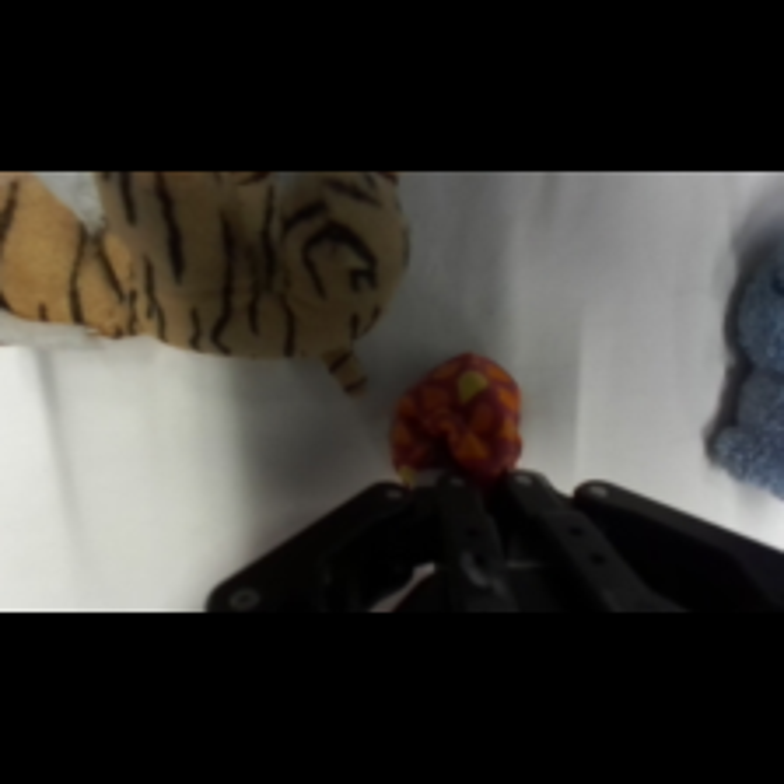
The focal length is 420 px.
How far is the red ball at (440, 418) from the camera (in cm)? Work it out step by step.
Actual span ≈ 4.3 cm
Endpoints: (393, 418), (519, 418)
Apparent span = 519 - 393 = 126 px
Distance = focal length * actual span / apparent span = 420 * 4.3 / 126 = 14.3 cm
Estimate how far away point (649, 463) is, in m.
0.20
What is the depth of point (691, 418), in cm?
19.7
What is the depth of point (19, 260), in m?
0.12
